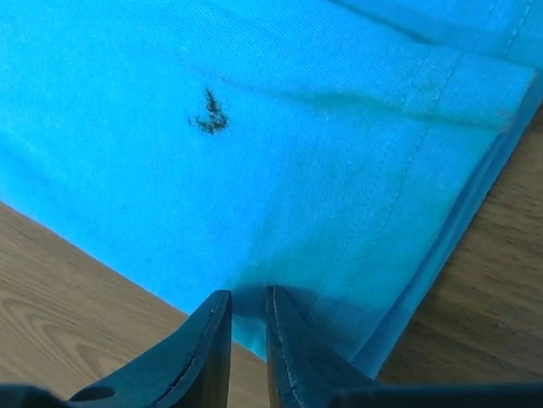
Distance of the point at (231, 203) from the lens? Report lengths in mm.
141

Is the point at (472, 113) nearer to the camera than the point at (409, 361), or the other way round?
point at (472, 113)

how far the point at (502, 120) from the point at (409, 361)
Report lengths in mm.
73

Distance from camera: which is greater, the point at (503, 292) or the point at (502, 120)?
point at (503, 292)

